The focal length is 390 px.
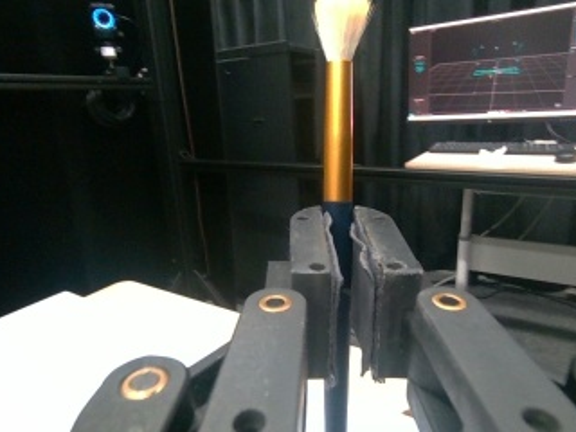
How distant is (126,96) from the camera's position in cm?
134.9

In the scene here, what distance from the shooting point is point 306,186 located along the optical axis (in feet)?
5.316

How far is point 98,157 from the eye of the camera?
4.304 feet

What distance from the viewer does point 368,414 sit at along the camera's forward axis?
1.146 ft

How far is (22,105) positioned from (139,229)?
537mm

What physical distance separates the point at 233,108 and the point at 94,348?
47.86 inches

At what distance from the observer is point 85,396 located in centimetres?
39.5

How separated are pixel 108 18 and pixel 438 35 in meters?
1.123

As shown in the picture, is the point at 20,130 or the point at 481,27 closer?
the point at 20,130

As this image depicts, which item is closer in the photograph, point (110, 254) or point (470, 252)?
point (110, 254)

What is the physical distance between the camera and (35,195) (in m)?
1.185

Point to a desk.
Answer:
[495,161]

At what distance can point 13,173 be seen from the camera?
1133 mm

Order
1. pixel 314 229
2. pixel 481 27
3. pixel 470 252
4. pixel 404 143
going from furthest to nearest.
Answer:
pixel 404 143 → pixel 470 252 → pixel 481 27 → pixel 314 229

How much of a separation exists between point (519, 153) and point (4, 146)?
1.519 metres

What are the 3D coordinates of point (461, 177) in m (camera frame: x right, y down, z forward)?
(0.438, -0.098, 0.965)

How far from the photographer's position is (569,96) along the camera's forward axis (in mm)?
1255

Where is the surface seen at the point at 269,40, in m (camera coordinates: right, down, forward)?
(-0.096, -0.918, 2.045)
